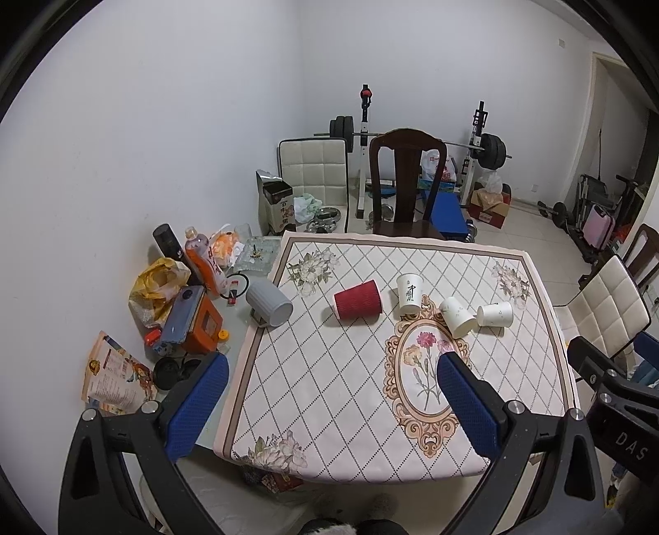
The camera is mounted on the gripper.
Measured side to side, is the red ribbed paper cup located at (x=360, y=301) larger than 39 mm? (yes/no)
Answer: yes
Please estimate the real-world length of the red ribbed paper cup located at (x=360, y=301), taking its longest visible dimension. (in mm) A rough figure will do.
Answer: about 105 mm
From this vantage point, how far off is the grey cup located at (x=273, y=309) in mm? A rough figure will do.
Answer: about 565 mm
